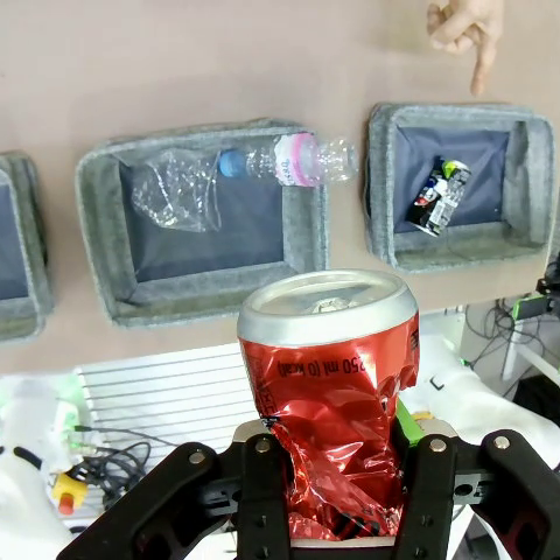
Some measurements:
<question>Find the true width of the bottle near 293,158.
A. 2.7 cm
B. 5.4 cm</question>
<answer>B</answer>
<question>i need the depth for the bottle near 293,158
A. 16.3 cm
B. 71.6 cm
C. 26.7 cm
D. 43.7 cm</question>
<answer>D</answer>
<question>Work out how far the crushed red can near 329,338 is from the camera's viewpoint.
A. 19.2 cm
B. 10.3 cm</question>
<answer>B</answer>
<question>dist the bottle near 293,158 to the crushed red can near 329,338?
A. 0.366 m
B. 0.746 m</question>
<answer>A</answer>
